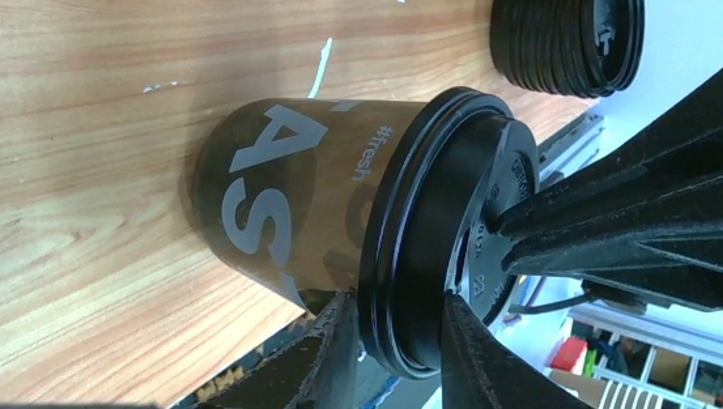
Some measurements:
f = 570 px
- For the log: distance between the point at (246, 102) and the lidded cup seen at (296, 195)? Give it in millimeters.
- Roughly 67 mm
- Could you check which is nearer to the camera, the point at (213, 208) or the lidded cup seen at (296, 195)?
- The lidded cup seen at (296, 195)
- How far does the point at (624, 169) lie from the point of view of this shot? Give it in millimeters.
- Roughly 156 mm
